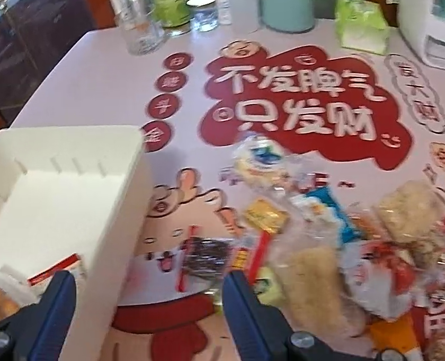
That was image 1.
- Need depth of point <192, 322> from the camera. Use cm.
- 28.8 centimetres from the camera.
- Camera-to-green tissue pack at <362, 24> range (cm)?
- The depth is 51.7 centimetres.
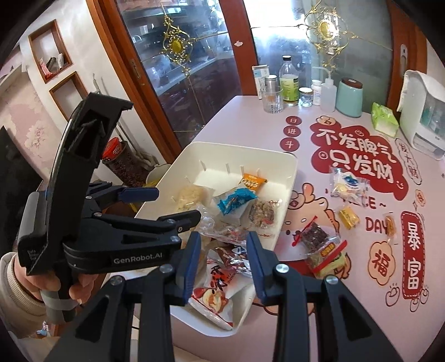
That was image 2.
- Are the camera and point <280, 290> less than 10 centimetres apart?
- yes
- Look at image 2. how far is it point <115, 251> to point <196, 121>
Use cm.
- ~104.7 centimetres
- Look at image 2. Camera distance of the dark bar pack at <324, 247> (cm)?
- Roughly 23.3 centimetres.
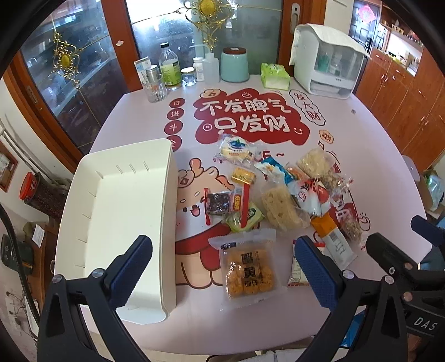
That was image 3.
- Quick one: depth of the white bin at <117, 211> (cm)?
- Maybe 31.9 centimetres.
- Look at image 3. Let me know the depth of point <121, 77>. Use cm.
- 56.2 centimetres.
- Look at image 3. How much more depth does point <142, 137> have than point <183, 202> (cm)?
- 10.2 centimetres.
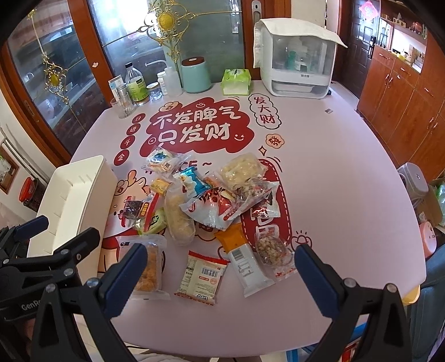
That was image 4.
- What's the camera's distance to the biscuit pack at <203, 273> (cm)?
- 25.2 centimetres or so.
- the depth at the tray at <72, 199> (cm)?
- Estimated at 38.0 centimetres.
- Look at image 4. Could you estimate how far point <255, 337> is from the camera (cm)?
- Point <255, 337> sits about 19.2 centimetres away.
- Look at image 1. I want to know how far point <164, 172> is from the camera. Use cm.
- Approximately 40.5 centimetres.
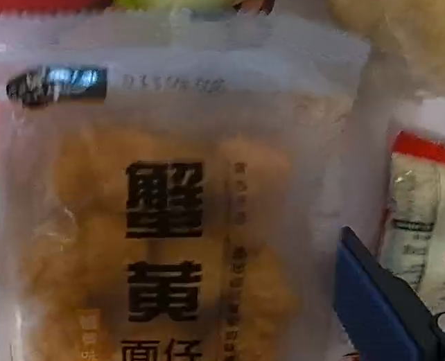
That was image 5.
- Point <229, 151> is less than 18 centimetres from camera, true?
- yes
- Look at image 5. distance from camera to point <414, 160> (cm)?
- That's 13.9 centimetres.
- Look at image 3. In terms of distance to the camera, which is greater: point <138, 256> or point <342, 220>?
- I'd go with point <342, 220>.
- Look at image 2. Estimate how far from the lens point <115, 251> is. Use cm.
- 7.9 centimetres from the camera.
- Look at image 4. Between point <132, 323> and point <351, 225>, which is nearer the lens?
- Point <132, 323> is closest.
